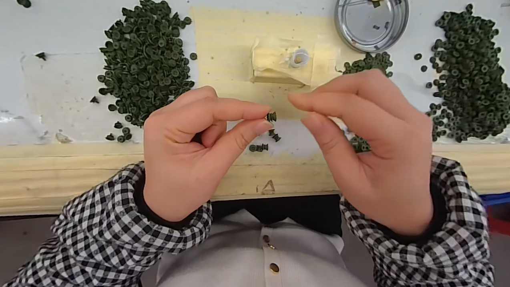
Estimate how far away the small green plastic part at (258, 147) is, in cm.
24.6
